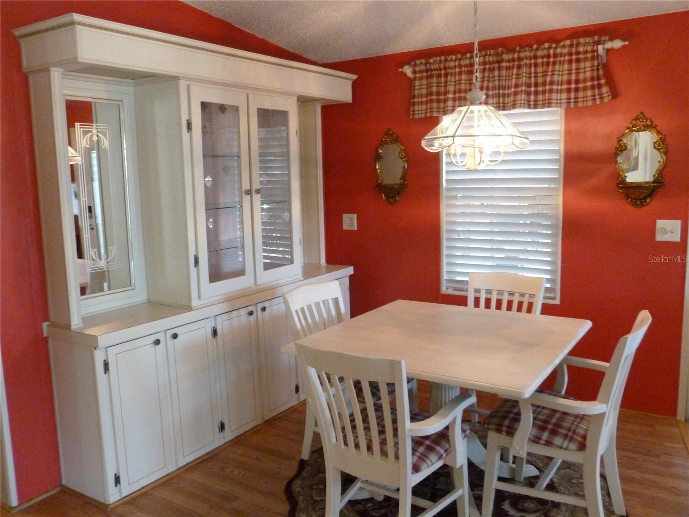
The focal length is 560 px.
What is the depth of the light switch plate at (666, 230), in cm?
316.4
